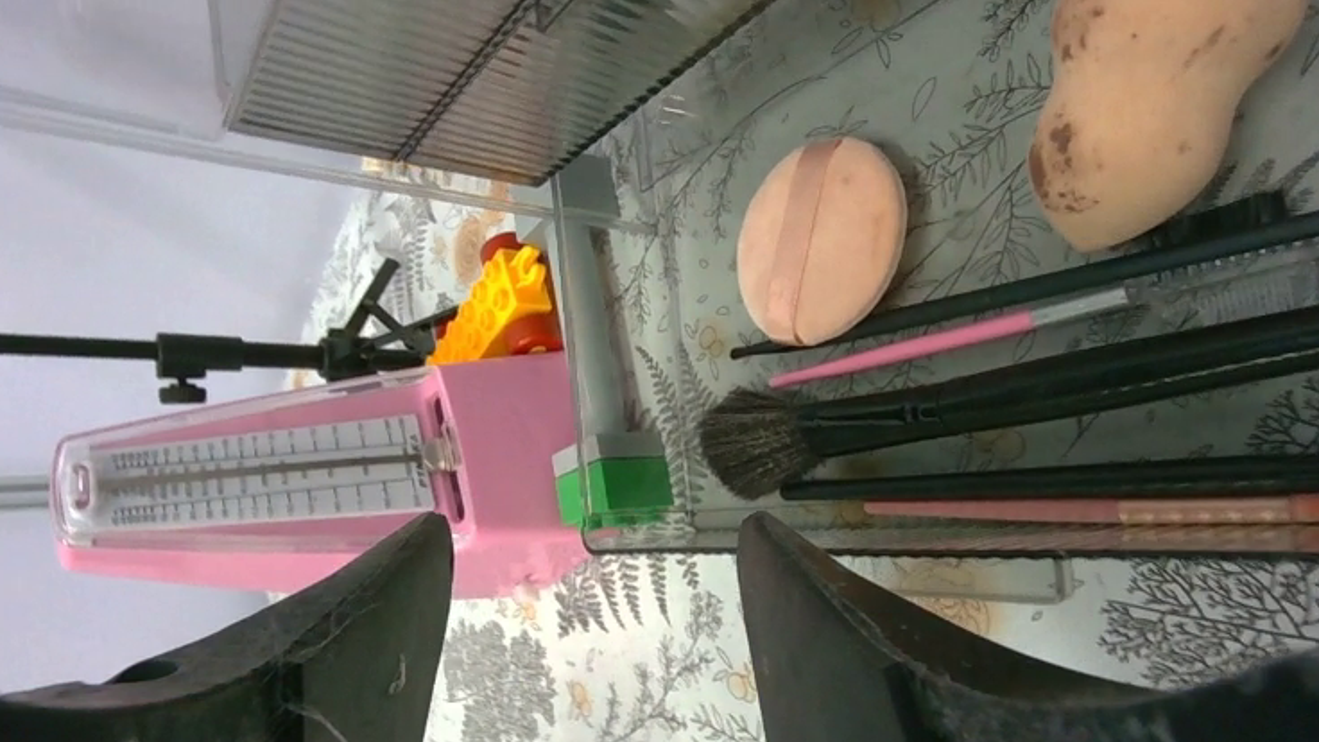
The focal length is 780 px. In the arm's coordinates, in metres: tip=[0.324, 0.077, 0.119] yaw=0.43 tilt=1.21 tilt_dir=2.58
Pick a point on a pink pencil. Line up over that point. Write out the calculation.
Pink pencil: at (907, 348)
Where the gripper would land: (923, 506)
Offset right in the image: about 0.000 m
Offset up in the image: about 0.043 m
Image right, in the arm's axes = (cos(yaw), sin(yaw)) = (cos(0.43), sin(0.43)) = (0.909, 0.417)
Image up, in the arm's axes = (-sin(yaw), cos(yaw)) = (-0.417, 0.909)
Move = offset right * image right + offset up * image up = 0.000 * (0.909, 0.417) + 0.043 * (-0.417, 0.909) = (-0.018, 0.039) m
New position = tip + move = (0.324, 0.077) + (-0.018, 0.039) = (0.306, 0.116) m
Length of the move = sqrt((-0.018)^2 + 0.039^2) = 0.043 m
Lined up before moving (within 0.02 m)? 0.043 >= 0.02, so no
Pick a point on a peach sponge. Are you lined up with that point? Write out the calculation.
Peach sponge: at (821, 239)
Where the gripper would land: (923, 506)
Offset right in the image: about -0.018 m
Offset up in the image: about 0.074 m
Image right, in the arm's axes = (cos(yaw), sin(yaw)) = (cos(0.43), sin(0.43)) = (0.909, 0.417)
Image up, in the arm's axes = (-sin(yaw), cos(yaw)) = (-0.417, 0.909)
Move = offset right * image right + offset up * image up = -0.018 * (0.909, 0.417) + 0.074 * (-0.417, 0.909) = (-0.047, 0.060) m
New position = tip + move = (0.324, 0.077) + (-0.047, 0.060) = (0.277, 0.137) m
Length of the move = sqrt((-0.047)^2 + 0.060^2) = 0.076 m
Lined up (within 0.02 m)? 0.076 >= 0.02, so no
